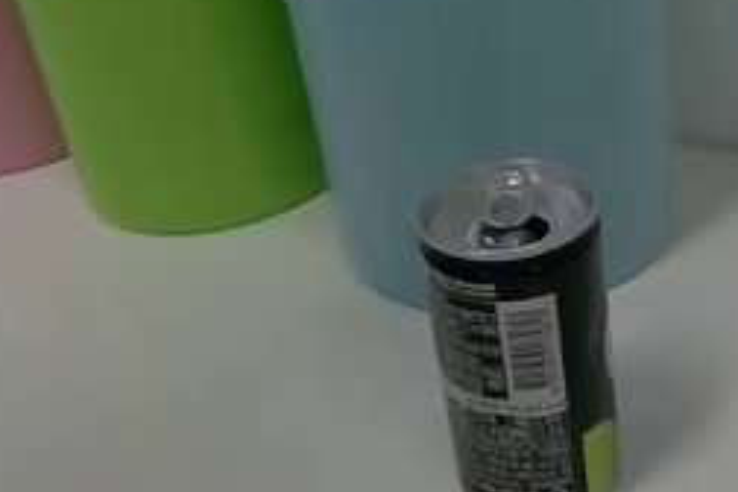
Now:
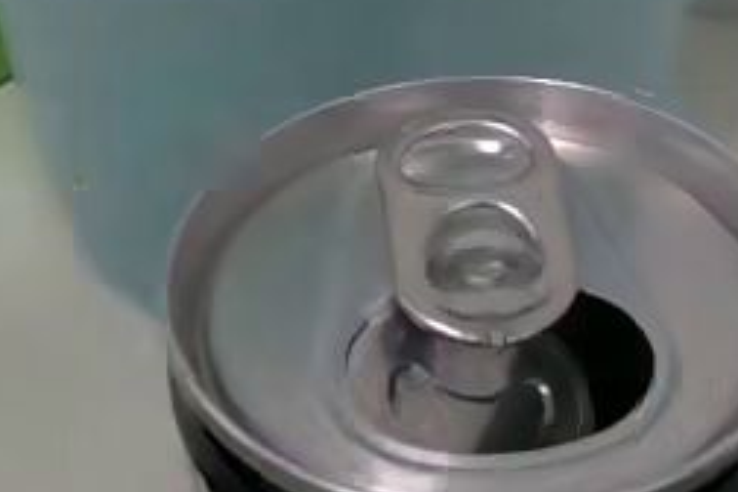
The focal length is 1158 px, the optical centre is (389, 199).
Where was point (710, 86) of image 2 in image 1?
[708, 188]
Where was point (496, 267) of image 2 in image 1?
[511, 210]
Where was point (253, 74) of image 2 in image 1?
[447, 175]
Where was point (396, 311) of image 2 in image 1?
[482, 221]
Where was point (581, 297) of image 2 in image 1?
[533, 216]
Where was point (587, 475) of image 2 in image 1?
[525, 251]
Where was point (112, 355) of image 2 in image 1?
[380, 318]
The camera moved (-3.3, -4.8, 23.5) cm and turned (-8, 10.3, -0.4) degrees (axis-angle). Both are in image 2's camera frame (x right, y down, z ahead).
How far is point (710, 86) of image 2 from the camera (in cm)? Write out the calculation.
Same point in image 1: (708, 188)
Lens distortion: small
With the camera's turn undone = (708, 188) rotated by (8, -10.3, 0.4) degrees = (495, 29)
Shift in x = 495 − 710 = -215 px
Pixels from centre = 495 − 389 = 106 px
Depth = (focal length × move right − pixels from centre × move ahead) / shift = (1158 × (-3.3) − 106 × 23.5) / (-215) = (-3821.4 − 2491) / (-215) = -6312.4 / (-215) = 29.4 cm
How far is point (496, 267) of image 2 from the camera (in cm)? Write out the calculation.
Same point in image 1: (511, 210)
Lens distortion: small
With the camera's turn undone = (511, 210) rotated by (8, -10.3, 0.4) degrees = (303, 47)
Shift in y = 47 − 267 = -220 px
Pixels from centre = 47 − 199 = -152 px
Depth = (focal length × move down − pixels from centre × move ahead) / shift = (1158 × (-4.8) − (-152) × 23.5) / (-220) = (-5558.4 − (-3572)) / (-220) = -1986.4 / (-220) = 9.0 cm
